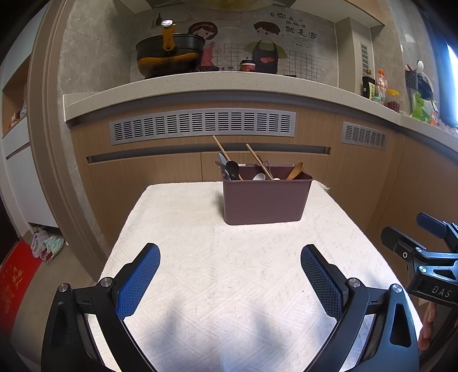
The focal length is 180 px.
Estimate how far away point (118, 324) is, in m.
0.041
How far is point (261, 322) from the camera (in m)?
0.187
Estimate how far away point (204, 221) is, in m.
0.382
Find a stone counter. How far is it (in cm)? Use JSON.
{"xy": [229, 83], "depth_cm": 40.5}
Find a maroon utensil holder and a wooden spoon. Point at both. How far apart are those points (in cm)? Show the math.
Maroon utensil holder: pixel (264, 200), depth ≈ 34.6 cm
Wooden spoon: pixel (296, 170), depth ≈ 38.3 cm
Difference across the image ≈ 10.6 cm
Depth difference = 38.3 - 34.6 = 3.7 cm
Straight-line distance = √(difference across the image² + depth difference²) = √(10.6² + 3.7²) = 11.2 cm
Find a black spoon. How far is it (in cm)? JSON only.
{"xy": [232, 169], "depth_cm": 37.5}
